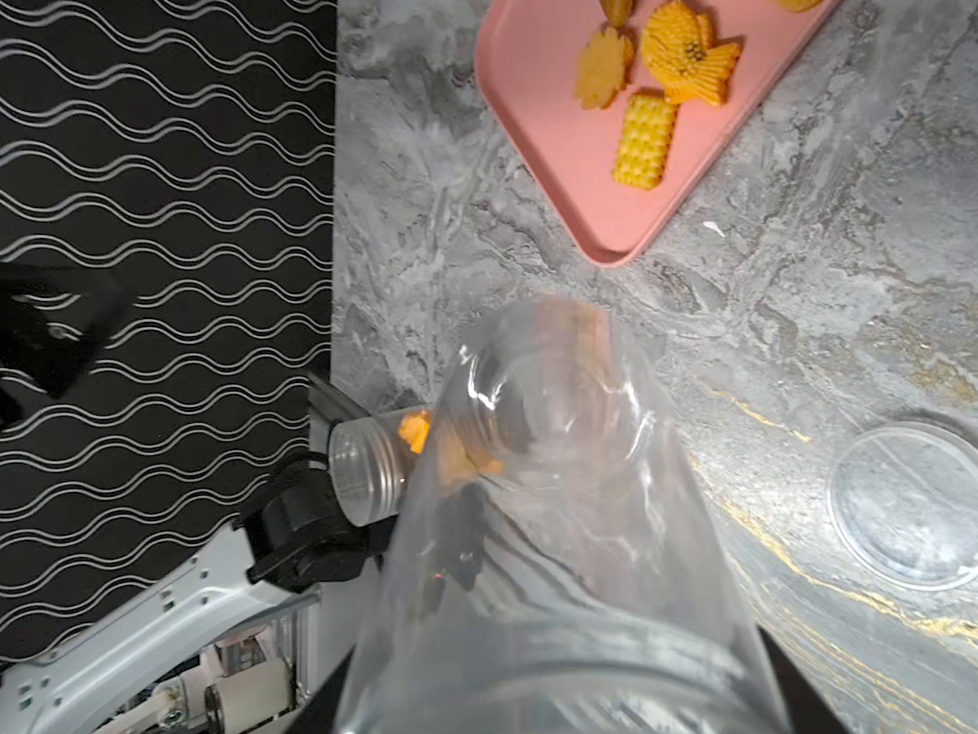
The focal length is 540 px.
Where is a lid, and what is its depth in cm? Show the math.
Location: (911, 485)
Edge pixels: (874, 571), (962, 439)
Size in the image = √((962 - 874)² + (571 - 439)²) = 159 px
Physical size ≈ 6.9 cm
Distance from the camera = focal length · physical size / size in the image = 540 · 6.9 / 159 = 23.4 cm
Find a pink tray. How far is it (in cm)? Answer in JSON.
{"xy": [544, 13], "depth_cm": 37.1}
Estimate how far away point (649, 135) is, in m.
0.31
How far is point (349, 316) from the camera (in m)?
0.65
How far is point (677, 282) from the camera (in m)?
0.32
